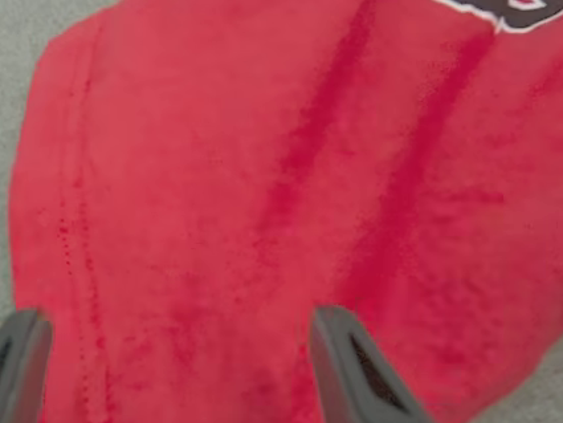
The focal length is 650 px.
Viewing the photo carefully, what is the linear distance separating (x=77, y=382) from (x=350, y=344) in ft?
0.191

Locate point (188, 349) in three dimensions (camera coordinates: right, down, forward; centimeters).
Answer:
(-1.9, 2.8, 13.2)

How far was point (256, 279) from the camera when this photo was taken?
14.7 centimetres

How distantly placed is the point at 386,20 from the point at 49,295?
129mm

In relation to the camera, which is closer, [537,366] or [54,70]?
[537,366]

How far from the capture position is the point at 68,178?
15.4 centimetres

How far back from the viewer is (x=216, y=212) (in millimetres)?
151

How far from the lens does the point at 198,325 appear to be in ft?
0.443

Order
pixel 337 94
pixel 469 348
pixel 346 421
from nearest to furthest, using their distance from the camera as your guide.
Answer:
pixel 346 421, pixel 469 348, pixel 337 94

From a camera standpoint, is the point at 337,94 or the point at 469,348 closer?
the point at 469,348

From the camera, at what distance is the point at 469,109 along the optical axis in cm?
20.9

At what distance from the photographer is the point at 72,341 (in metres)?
0.128

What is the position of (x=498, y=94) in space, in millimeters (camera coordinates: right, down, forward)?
(65, -35, 216)

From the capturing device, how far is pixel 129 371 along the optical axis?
12.6 centimetres

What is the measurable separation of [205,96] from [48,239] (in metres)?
0.057

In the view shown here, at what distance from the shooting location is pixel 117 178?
0.153 meters

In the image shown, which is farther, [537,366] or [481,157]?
[481,157]

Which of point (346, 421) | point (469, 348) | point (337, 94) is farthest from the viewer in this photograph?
point (337, 94)

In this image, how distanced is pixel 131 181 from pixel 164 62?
0.045 m

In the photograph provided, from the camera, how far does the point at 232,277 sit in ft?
0.475

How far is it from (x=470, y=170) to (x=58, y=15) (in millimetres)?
160

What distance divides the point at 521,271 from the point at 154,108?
0.317 feet

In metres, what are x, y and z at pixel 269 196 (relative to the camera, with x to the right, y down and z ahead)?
(-0.003, -0.003, 0.156)
